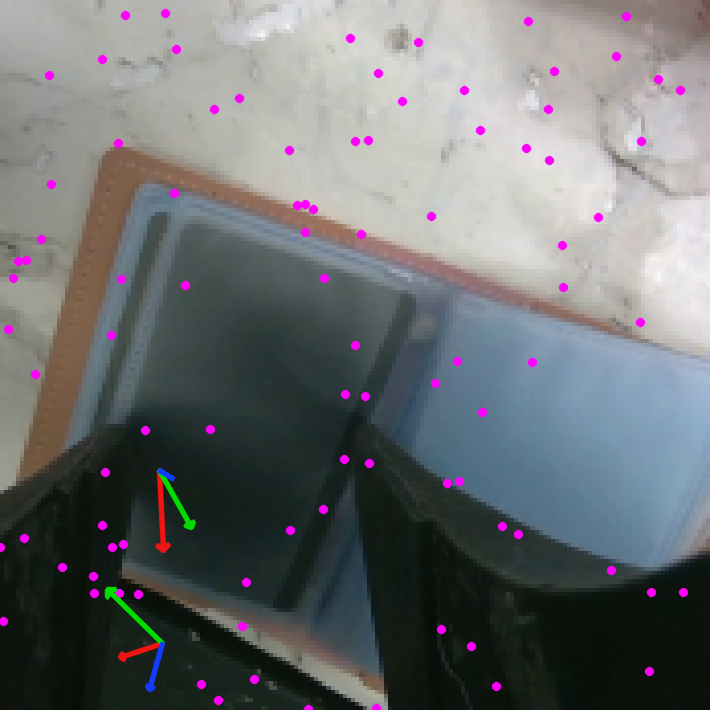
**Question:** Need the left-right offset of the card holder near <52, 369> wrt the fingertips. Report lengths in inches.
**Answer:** left 1.9

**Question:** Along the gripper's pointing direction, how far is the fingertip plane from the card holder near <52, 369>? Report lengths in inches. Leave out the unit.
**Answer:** 0.8

